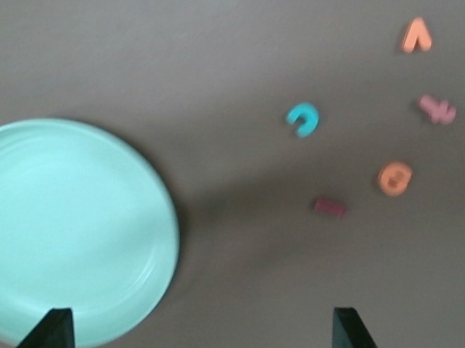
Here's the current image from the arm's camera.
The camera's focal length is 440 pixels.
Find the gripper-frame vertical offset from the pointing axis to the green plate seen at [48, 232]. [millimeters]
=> down 23
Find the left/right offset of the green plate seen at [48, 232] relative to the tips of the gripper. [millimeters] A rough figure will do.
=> left 144
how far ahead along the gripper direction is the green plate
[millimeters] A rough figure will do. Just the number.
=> 201
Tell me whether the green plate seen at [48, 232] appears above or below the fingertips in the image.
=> above
